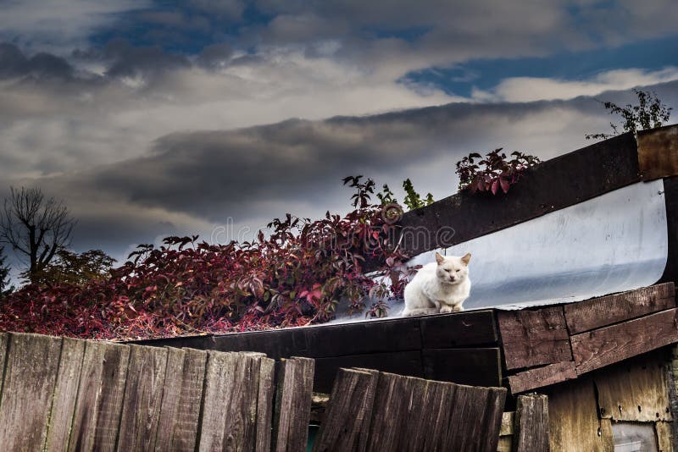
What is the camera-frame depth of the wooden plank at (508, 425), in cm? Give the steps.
Edge pixels: (507, 411), (506, 436)
Actual size parallel to the image plane ≈ 14.2 cm
Apparent size = sqrt((507 - 506)^2 + (436 - 411)^2) = 25 px
Focal length ≈ 680 px
Distance from the camera = focal length * actual size / apparent size = 680 * 14.2 / 25 = 386.2 cm
